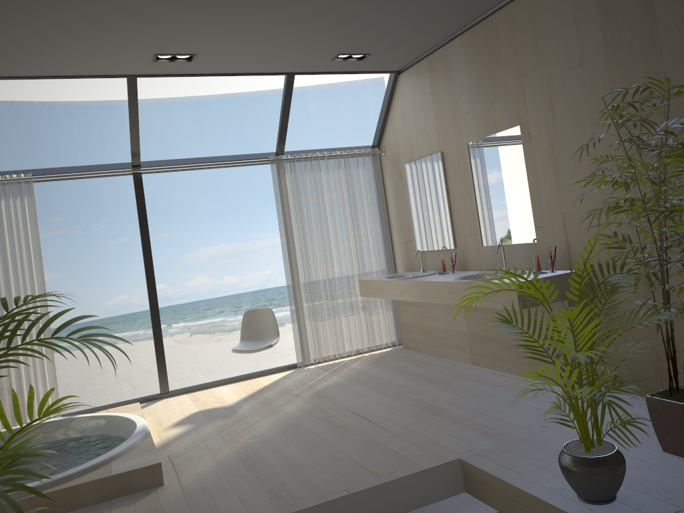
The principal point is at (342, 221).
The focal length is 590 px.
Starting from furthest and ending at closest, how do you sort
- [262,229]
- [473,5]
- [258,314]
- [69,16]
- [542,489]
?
1. [262,229]
2. [258,314]
3. [473,5]
4. [69,16]
5. [542,489]

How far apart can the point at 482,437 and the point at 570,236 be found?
1.51 m

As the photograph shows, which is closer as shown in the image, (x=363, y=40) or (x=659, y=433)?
(x=659, y=433)

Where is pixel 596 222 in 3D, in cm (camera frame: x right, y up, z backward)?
(162, -1, -377)

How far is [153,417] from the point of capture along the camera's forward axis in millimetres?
4689

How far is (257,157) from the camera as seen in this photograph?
19.2 feet

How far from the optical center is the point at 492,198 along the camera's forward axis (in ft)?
15.4

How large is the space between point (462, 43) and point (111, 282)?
1238 cm

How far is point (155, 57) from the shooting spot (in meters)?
4.46

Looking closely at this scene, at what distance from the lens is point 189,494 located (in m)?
3.05

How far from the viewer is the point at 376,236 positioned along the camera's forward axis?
6.15 m

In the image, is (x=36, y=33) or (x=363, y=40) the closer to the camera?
(x=36, y=33)

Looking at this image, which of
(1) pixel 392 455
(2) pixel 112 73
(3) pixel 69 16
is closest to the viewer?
(1) pixel 392 455

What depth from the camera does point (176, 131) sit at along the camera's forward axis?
15615 millimetres

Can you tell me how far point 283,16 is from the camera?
4024 millimetres

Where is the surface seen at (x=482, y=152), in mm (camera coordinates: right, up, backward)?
(1131, 550, -4755)

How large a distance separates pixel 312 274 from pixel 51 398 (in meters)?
2.52

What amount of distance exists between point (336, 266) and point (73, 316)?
10692mm

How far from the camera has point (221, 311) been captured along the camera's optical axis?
15.6 meters

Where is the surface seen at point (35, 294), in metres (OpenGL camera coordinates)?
(-2.53, -0.60, -4.88)

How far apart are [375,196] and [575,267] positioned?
3.99 meters

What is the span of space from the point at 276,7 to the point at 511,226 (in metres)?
2.35

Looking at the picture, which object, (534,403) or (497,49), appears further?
(497,49)
